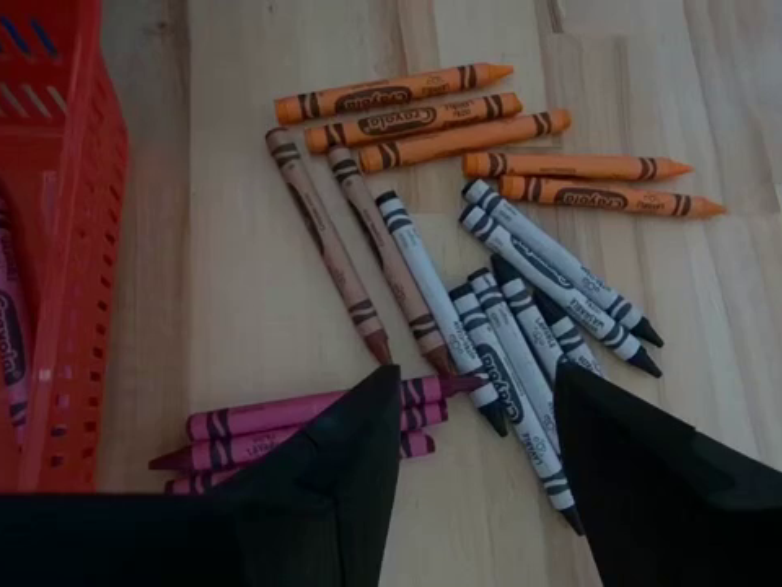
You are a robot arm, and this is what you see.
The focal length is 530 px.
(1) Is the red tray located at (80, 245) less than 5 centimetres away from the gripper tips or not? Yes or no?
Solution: no
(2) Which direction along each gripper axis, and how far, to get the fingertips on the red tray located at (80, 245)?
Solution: 9.5 centimetres left, then 2.2 centimetres up, then 2.8 centimetres forward
